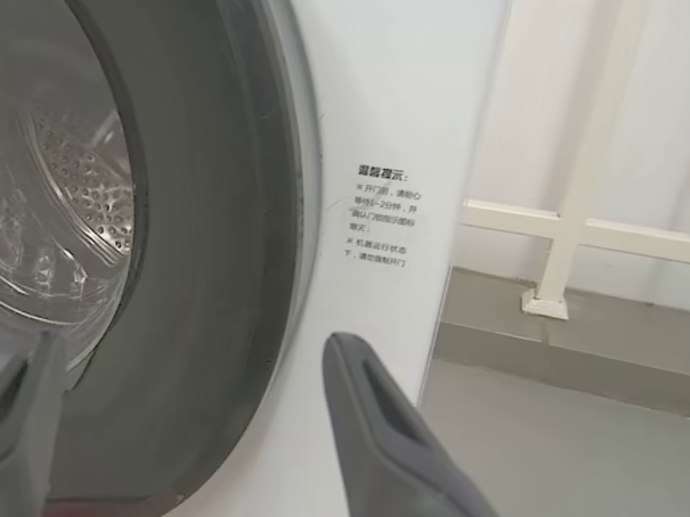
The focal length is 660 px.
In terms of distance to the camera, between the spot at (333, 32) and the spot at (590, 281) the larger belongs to the spot at (590, 281).
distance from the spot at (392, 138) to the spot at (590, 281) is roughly 1186 millimetres
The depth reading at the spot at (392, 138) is 319 millimetres.
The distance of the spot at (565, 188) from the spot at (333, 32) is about 1046 millimetres.
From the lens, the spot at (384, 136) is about 319 millimetres away.
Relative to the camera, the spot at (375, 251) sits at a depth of 337 millimetres.
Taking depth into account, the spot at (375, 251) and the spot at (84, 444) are 205 millimetres apart.
